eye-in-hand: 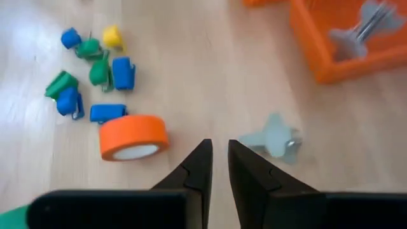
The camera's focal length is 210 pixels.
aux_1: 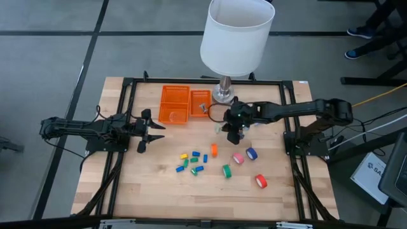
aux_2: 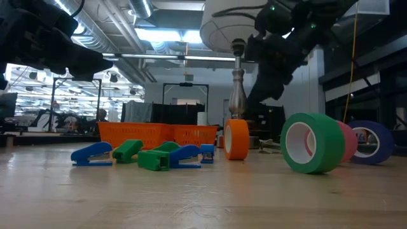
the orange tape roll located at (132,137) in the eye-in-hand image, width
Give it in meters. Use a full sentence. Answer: In reality, the orange tape roll located at (132,137) in the eye-in-hand image is 0.058 m wide.
